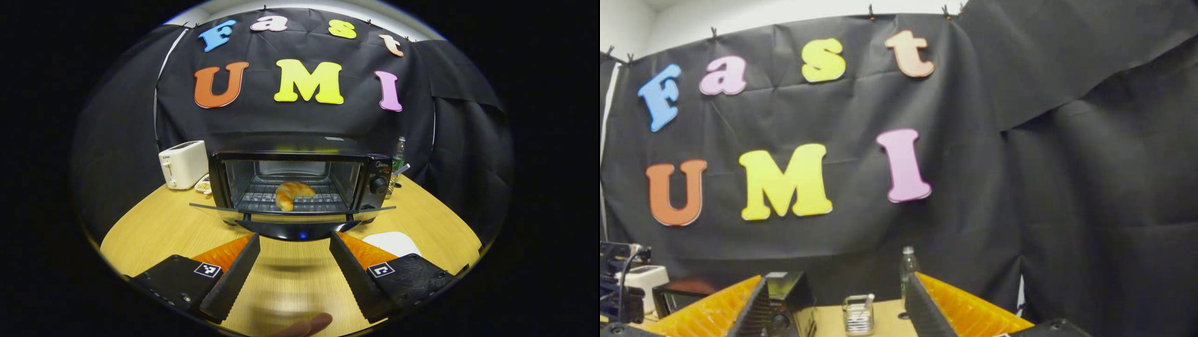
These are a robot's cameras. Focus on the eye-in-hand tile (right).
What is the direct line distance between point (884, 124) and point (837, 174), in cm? 29.6 centimeters
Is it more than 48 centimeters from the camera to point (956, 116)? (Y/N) Y
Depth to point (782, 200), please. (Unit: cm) 97.9 centimeters
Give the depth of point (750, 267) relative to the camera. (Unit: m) 0.854 meters
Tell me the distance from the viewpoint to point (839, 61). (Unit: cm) 119.2 centimeters
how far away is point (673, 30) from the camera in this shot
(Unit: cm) 161.5 centimeters
